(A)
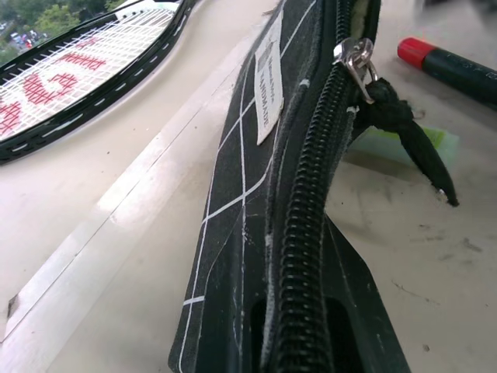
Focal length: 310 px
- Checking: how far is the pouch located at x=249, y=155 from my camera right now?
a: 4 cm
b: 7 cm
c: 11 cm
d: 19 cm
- c
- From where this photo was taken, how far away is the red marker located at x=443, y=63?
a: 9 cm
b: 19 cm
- b
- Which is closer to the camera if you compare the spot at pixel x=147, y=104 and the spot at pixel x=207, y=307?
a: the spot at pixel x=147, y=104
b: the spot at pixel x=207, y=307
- b
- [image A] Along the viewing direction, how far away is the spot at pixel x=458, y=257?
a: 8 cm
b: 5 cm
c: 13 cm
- c
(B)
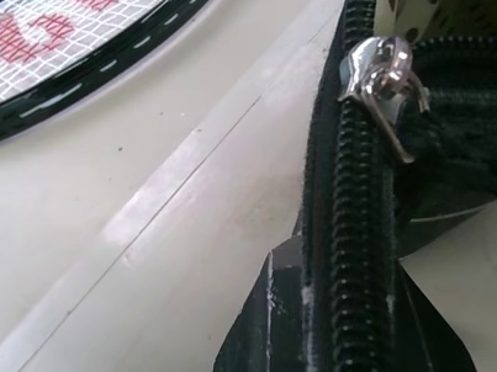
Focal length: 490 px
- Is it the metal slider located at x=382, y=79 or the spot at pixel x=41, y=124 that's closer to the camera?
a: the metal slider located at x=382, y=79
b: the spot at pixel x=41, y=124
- a
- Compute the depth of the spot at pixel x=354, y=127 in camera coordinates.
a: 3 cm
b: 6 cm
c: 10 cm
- b
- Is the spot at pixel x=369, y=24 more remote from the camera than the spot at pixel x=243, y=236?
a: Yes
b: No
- b
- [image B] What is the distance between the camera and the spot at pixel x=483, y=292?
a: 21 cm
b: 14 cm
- b
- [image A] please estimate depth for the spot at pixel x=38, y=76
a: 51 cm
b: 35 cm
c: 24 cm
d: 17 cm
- b
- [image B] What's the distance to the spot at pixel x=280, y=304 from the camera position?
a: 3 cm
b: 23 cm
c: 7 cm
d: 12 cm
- c
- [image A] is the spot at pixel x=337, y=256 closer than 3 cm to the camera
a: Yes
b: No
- b
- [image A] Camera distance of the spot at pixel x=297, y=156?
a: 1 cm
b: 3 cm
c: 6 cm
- c
